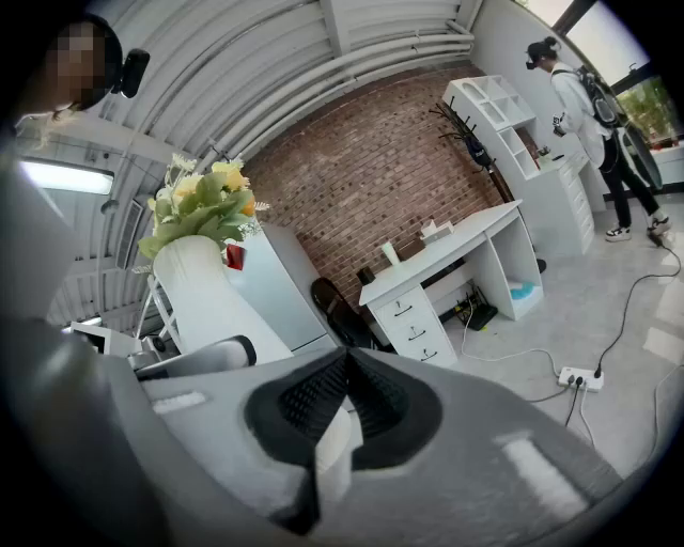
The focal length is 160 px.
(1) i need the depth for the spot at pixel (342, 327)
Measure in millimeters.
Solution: 1045
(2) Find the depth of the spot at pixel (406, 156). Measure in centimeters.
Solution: 128.9
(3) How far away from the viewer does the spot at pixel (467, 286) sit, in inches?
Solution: 50.1
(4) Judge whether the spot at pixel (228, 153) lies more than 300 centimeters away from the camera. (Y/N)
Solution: N.
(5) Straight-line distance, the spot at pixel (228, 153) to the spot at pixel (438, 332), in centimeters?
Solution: 241.4
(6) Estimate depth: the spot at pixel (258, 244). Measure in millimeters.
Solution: 913
